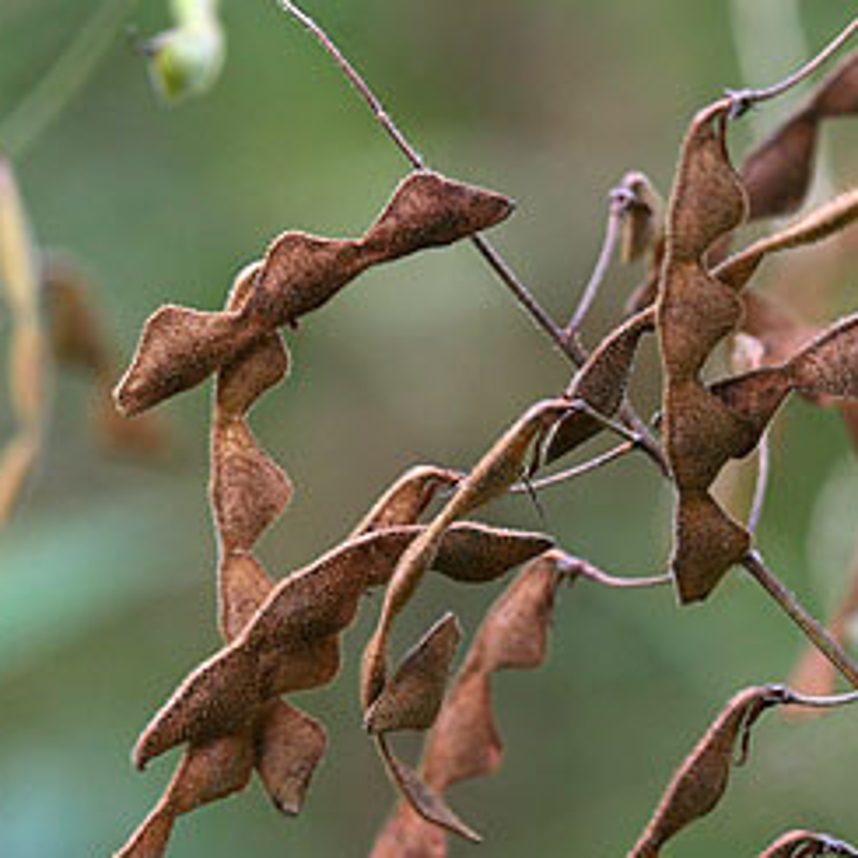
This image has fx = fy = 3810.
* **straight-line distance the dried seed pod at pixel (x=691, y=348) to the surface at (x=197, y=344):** 40 mm.
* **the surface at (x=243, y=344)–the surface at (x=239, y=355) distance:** 1 mm.
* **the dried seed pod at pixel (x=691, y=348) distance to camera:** 270 mm.
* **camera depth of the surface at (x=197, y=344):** 286 mm.
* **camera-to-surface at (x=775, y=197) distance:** 346 mm.
